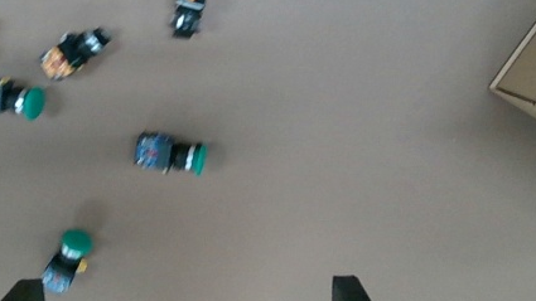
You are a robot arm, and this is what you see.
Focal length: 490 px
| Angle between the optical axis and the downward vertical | 19° |
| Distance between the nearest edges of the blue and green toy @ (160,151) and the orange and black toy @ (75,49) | 101 mm |
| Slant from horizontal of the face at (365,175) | 0° |
